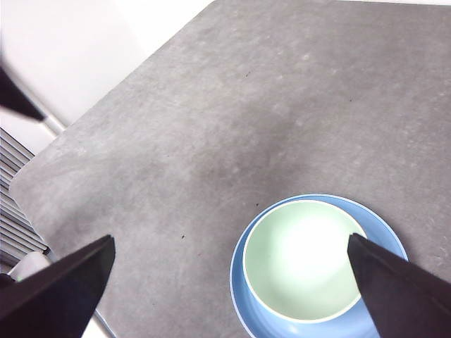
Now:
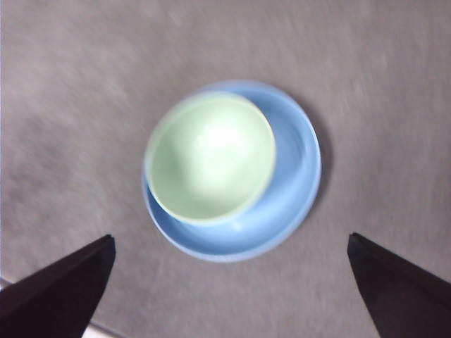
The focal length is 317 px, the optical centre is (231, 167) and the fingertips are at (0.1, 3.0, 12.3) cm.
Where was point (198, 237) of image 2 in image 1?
[265, 328]
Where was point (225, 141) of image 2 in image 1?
[317, 246]
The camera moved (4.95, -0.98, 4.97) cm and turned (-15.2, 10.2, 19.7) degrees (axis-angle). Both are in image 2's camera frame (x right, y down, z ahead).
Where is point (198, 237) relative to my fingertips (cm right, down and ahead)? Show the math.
In image 1: (265, 328)
Lens distortion: small
Without the rotation = (265, 328) rotated by (15.2, -10.2, -19.7) degrees = (242, 223)
Shift in x = 242 - 198 = 44 px
Pixels from centre = 242 - 231 = 11 px
Depth = (focal length * move right - pixels from centre * move ahead) / shift = (317 * 4.95 - 11 * 4.97) / 44 = (1569.15 - 54.67) / 44 = 1514.48 / 44 = 34.4 cm
Right of the camera = (x - centre x) * depth / focal length = (198 - 231) * 34.4 / 317 = -3.6 cm
Down from the camera = (y - centre y) * depth / focal length = (237 - 167) * 34.4 / 317 = 7.6 cm
Offset = (right, down, depth) - fingertips = (-3.6, 7.6, 34.4) - (0.1, 3.0, 12.3) = (-3.7, 4.6, 22.1) cm
Between the fingers? no
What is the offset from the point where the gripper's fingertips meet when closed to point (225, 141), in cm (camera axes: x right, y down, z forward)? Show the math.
In image 1: (317, 246)
Lens distortion: small
Without the rotation = (317, 246) rotated by (15.2, -10.2, -19.7) degrees = (265, 138)
Shift in x = 265 - 225 = 40 px
Pixels from centre = 265 - 231 = 34 px
Depth = (focal length * move right - pixels from centre * move ahead) / shift = (317 * 4.95 - 34 * 4.97) / 40 = (1569.15 - 168.98) / 40 = 1400.17 / 40 = 35.0 cm
Right of the camera = (x - centre x) * depth / focal length = (225 - 231) * 35.0 / 317 = -0.7 cm
Down from the camera = (y - centre y) * depth / focal length = (141 - 167) * 35.0 / 317 = -2.9 cm
Offset = (right, down, depth) - fingertips = (-0.7, -2.9, 35.0) - (0.1, 3.0, 12.3) = (-0.8, -5.9, 22.7) cm
Between the fingers? no
